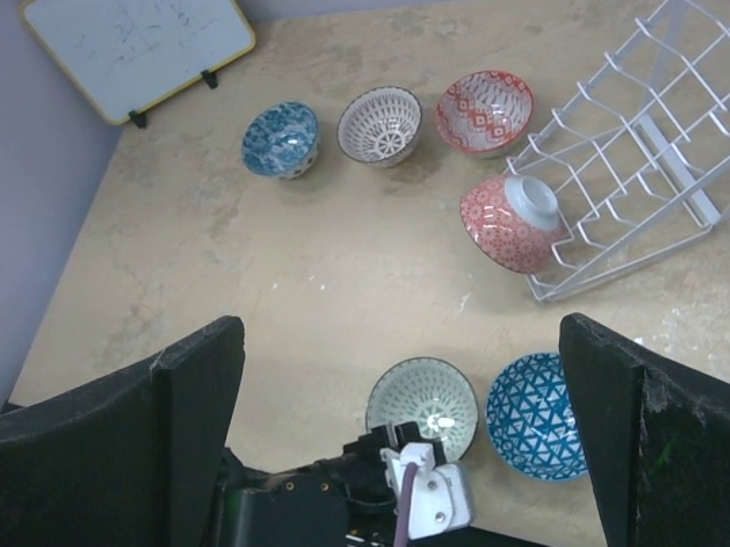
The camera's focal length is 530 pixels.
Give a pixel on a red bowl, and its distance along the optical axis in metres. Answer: 485,111, 0.68 m
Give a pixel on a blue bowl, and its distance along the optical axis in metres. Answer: 281,140, 0.77 m
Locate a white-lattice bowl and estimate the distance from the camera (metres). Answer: 379,125, 0.72 m
